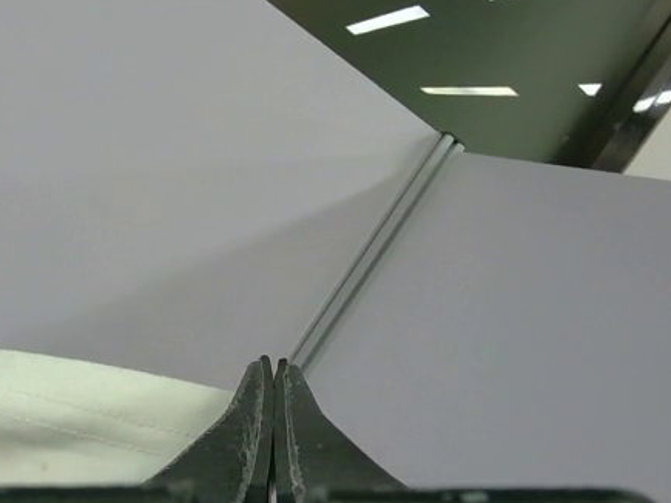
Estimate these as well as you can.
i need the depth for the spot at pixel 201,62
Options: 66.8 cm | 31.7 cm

66.8 cm

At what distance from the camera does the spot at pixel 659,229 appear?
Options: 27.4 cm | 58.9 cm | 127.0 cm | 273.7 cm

58.9 cm

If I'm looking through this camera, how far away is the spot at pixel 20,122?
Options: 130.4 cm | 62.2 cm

62.2 cm

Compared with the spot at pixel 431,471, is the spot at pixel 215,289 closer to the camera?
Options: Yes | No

No

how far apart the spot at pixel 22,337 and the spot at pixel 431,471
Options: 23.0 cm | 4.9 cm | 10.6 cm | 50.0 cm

50.0 cm

